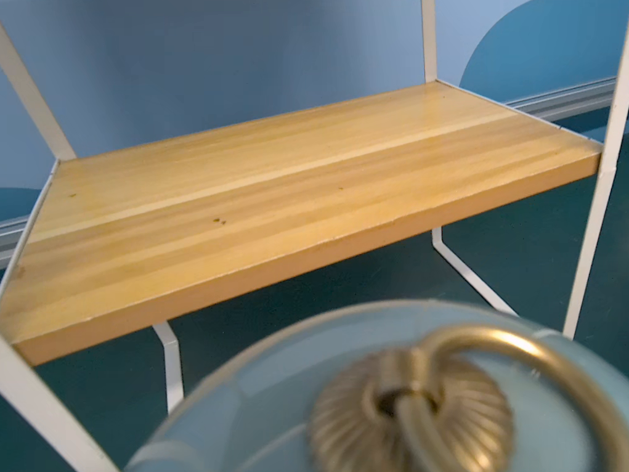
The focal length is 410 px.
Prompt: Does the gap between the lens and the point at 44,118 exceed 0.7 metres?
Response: no

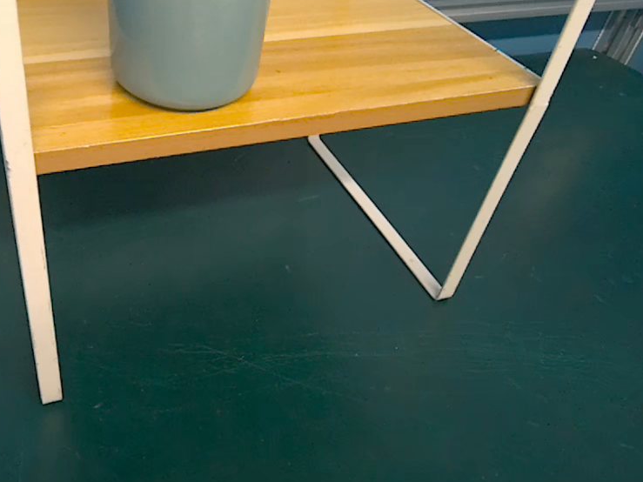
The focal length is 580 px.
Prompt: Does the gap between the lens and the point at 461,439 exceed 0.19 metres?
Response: yes

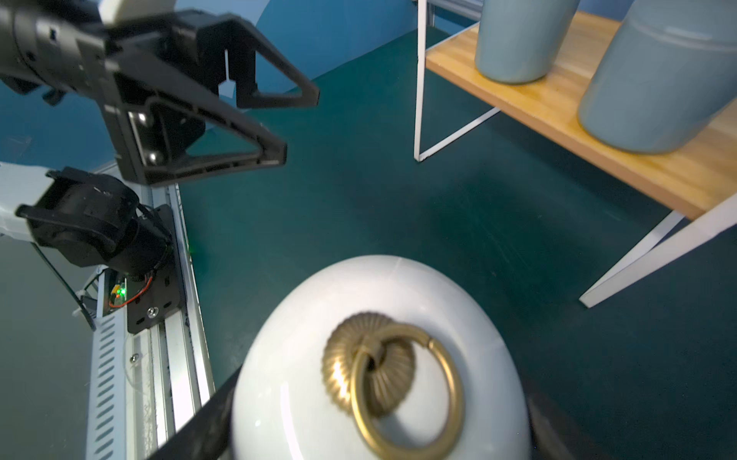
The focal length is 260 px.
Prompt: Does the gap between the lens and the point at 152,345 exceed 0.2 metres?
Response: yes

